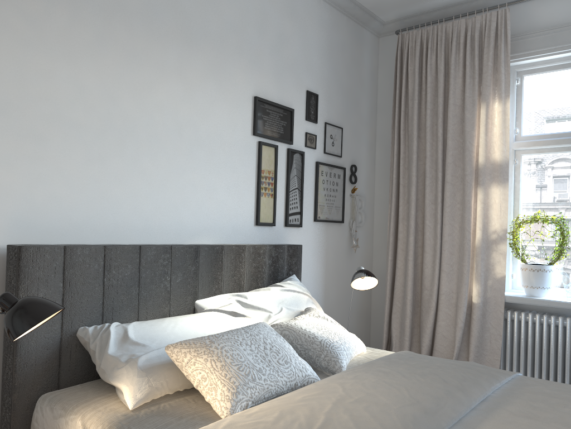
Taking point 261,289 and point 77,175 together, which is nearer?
point 77,175

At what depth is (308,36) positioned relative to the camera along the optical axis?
11.0 ft

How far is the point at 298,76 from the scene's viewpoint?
10.7ft

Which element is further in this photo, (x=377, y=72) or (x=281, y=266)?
(x=377, y=72)

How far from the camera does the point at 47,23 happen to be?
6.48 feet

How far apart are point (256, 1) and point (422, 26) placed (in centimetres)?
138

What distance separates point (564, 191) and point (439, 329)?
125cm

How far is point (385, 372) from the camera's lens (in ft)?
6.00

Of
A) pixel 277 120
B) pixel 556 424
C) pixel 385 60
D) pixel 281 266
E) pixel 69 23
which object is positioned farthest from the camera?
pixel 385 60

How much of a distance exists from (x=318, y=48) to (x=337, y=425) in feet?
8.92

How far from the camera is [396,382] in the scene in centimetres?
171

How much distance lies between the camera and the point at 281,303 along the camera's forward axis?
8.54ft

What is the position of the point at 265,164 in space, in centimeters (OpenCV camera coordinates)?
(-12, -36, 300)

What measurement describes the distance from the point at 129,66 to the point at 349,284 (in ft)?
7.51

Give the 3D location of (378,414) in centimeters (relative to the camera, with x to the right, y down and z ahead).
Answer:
(27, 55, 144)

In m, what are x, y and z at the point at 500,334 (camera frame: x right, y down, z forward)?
(1.41, 0.73, 3.24)

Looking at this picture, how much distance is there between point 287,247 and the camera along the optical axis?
294cm

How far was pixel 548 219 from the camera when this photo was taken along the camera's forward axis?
3375 millimetres

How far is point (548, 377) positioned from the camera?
3.18 metres

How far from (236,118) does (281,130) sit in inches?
15.7

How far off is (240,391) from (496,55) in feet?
9.37

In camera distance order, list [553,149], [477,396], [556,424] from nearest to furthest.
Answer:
[556,424] → [477,396] → [553,149]
